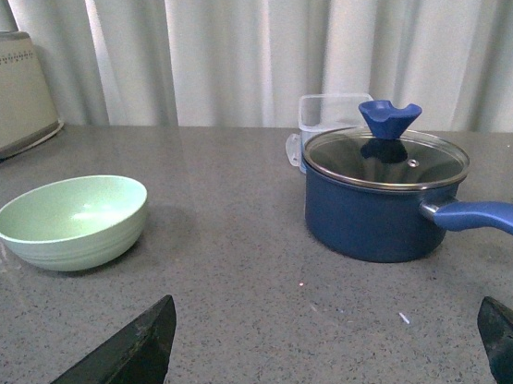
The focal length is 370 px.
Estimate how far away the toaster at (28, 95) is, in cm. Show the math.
True size ≈ 20.9 cm
Endpoints: (28, 34), (28, 148)
Size in the image = 148 - 34 = 114 px
Distance from the camera = focal length * true size / size in the image = 370 * 20.9 / 114 = 67.8 cm
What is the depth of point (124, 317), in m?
0.309
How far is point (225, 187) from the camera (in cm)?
52.9
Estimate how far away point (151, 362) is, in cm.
8.5
